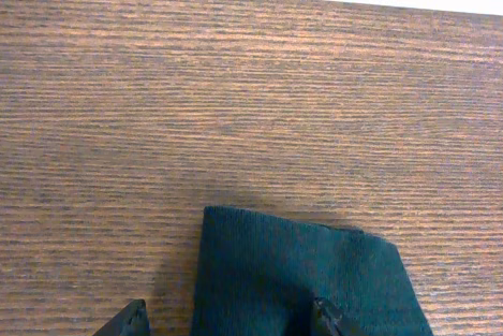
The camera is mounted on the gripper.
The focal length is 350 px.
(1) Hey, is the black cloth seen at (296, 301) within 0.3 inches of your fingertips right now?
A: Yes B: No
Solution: B
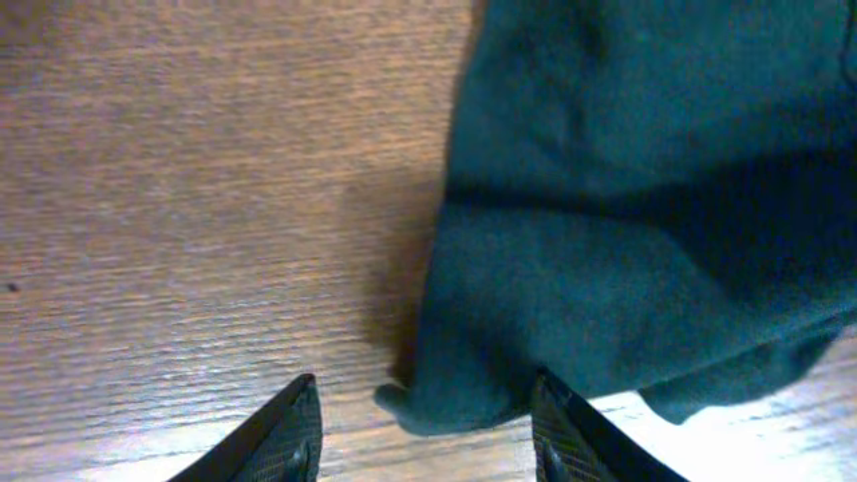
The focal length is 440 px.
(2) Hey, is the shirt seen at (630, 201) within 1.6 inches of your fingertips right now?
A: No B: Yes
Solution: A
